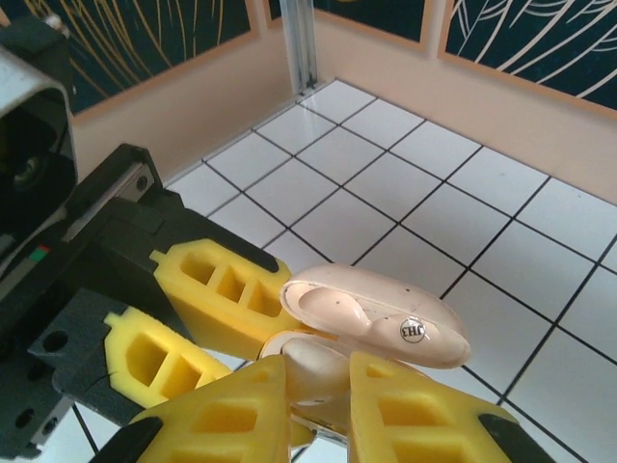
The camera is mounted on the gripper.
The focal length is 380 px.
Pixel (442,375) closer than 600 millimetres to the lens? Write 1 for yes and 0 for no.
1

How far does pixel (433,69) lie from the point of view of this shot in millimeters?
~547 millimetres

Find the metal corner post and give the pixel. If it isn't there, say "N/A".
(305,43)

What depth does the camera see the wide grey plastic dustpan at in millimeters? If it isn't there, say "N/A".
N/A

